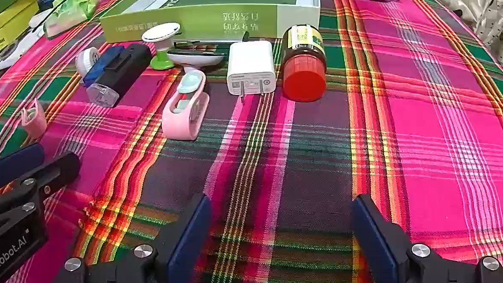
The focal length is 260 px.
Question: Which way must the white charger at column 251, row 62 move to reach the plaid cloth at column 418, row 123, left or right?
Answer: right

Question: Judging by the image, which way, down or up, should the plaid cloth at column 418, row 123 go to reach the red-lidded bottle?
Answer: up

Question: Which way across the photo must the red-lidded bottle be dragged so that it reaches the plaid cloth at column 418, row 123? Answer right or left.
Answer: right

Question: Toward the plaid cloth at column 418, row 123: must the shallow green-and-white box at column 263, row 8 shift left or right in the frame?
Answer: right

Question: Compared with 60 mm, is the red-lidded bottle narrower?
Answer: yes

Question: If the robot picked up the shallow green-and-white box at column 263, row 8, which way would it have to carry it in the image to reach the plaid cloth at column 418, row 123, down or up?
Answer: down

